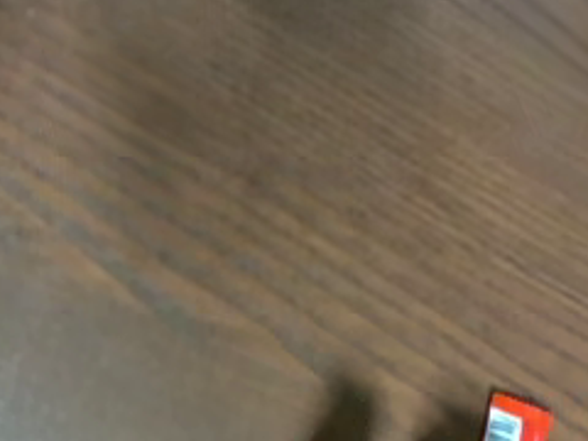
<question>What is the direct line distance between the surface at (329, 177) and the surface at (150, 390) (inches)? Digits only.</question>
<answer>4.8</answer>
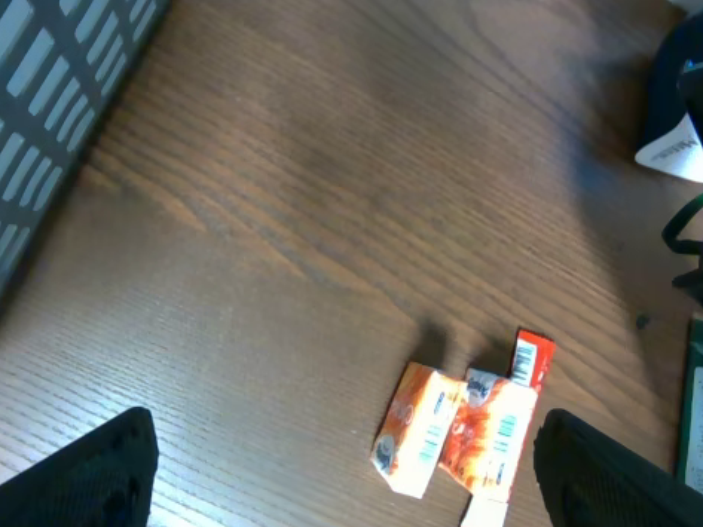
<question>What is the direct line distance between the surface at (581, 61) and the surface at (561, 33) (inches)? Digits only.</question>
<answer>1.1</answer>
